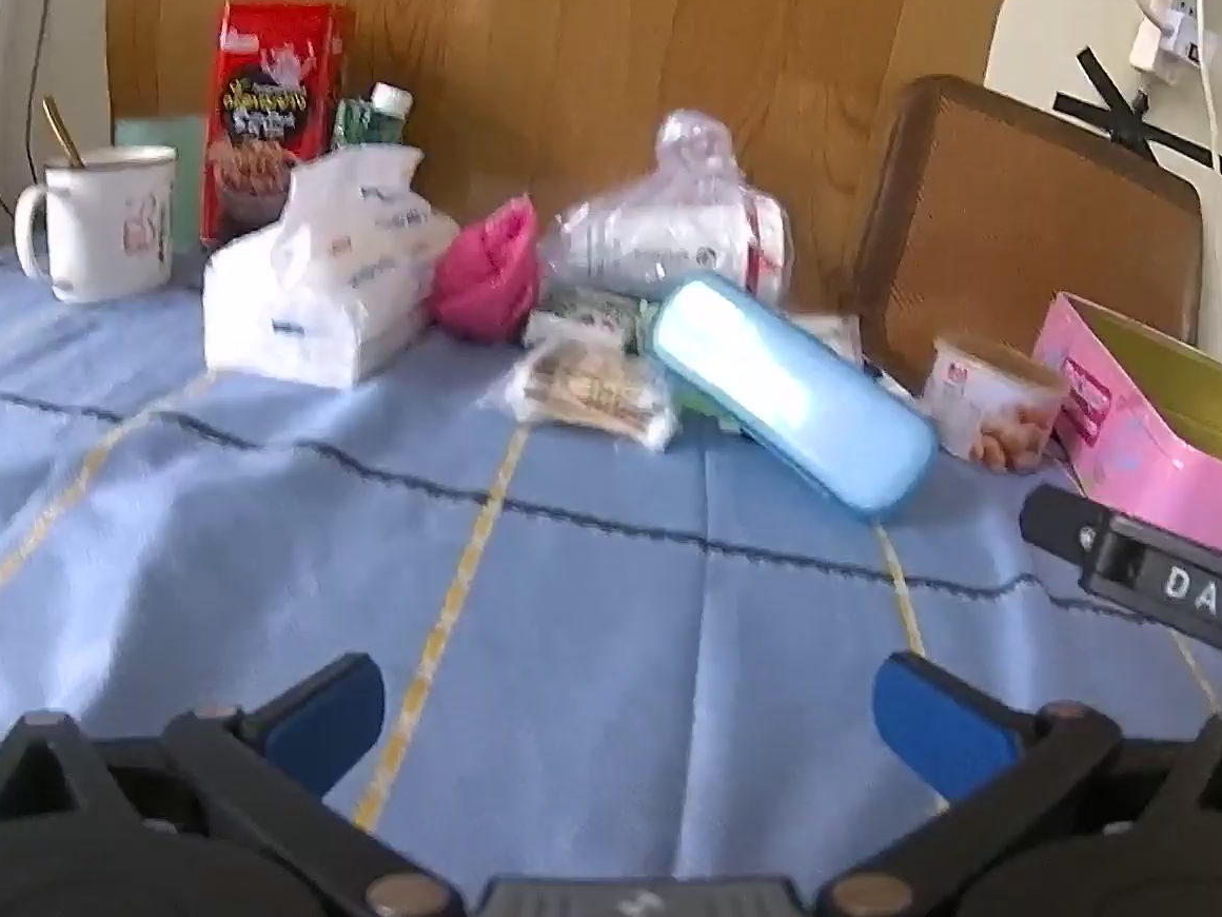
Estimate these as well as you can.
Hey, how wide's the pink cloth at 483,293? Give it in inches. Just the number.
2.0
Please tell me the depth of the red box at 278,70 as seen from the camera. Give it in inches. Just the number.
16.9
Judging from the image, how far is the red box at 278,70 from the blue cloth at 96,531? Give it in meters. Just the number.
0.362
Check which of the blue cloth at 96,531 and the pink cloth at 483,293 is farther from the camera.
pink cloth
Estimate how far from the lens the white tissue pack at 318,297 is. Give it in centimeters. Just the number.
31.1
